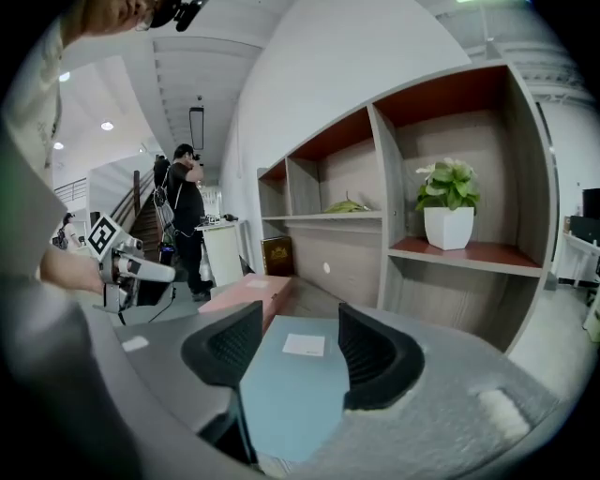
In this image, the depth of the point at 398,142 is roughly 25.3 cm.
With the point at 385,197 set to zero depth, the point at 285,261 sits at 54.9 cm.
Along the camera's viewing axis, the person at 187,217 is 110.2 cm out.
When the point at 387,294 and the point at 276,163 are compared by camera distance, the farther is the point at 276,163.
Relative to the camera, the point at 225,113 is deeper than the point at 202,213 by 45.7 cm.
